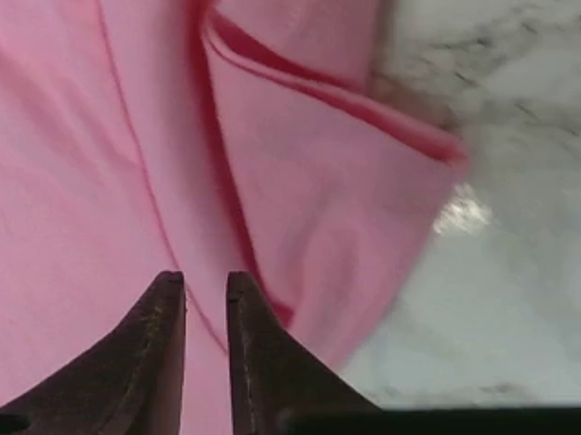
### Tell me how far into the scene pixel column 297, row 2 sits, measured from the camera. Tell me briefly.
About 16.4 cm.

### what is the distance from camera to pixel column 441, row 312 minus the distance to pixel column 507, row 101
Tell me briefly.
Roughly 3.0 cm farther from the camera.

### Need depth of pixel column 288, row 71 from the camera. Tell me briefly.
I'd say 17.3 cm.

### What's the depth of pixel column 485, row 354 in this frame? Tell me briefly.
20.2 cm or so.

### i need the depth for pixel column 507, row 352
Tell me briefly.
That's 19.9 cm.

### How far away does pixel column 563, row 239 sit from the point where this was shot? Tell me briefly.
18.0 cm, roughly.

### How far are pixel column 441, row 312 and pixel column 297, row 2 from each other? Tell me briefly.
I'd say 9.3 cm.

### how far between pixel column 563, row 239 and pixel column 485, row 354
Tell me briefly.
Somewhere around 4.1 cm.

